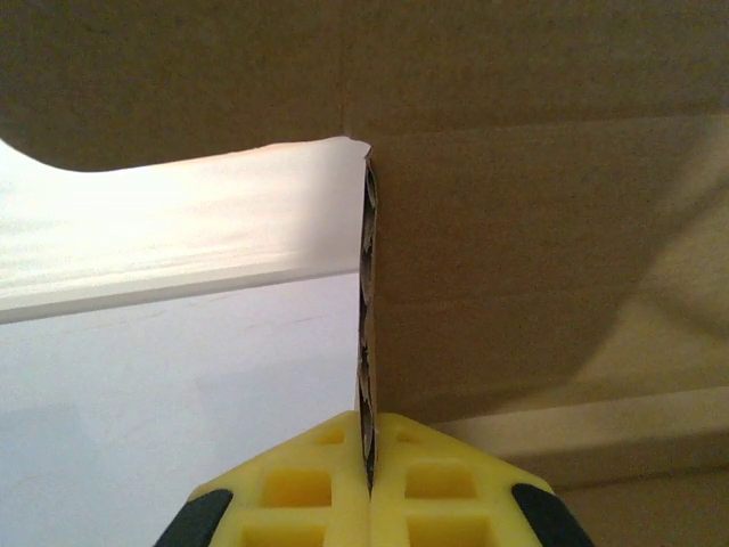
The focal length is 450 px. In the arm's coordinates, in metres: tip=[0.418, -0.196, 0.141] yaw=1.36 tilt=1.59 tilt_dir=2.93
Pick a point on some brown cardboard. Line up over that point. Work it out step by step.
Brown cardboard: at (540, 133)
Going straight down, the gripper lands at: (372, 439)
Offset right in the image ~ 0.028 m
Offset up in the image ~ 0.008 m
Image right, in the arm's axes = (cos(yaw), sin(yaw)) = (cos(1.36), sin(1.36)) = (0.209, 0.978)
Image up, in the arm's axes = (-sin(yaw), cos(yaw)) = (-0.978, 0.209)
Move = offset right * image right + offset up * image up = 0.028 * (0.209, 0.978) + 0.008 * (-0.978, 0.209) = (-0.002, 0.029) m
Goal = tip + move = (0.418, -0.196) + (-0.002, 0.029) = (0.416, -0.167) m
Length of the move = sqrt((-0.002)**2 + 0.029**2) = 0.029 m
Lined up before moving (within 0.02 m)? 0.029 >= 0.02, so no
